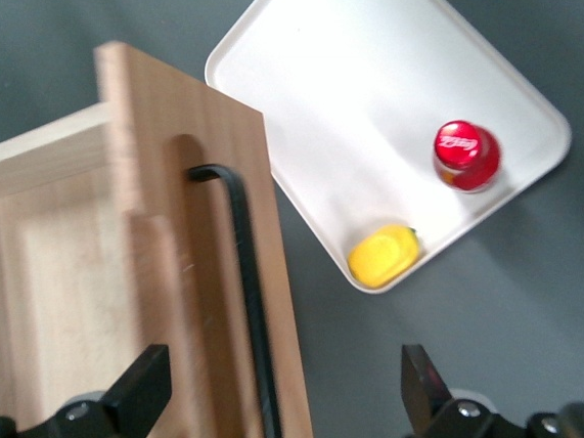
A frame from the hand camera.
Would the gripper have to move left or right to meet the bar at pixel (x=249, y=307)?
Left.
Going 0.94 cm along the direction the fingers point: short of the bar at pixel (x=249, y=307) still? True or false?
true
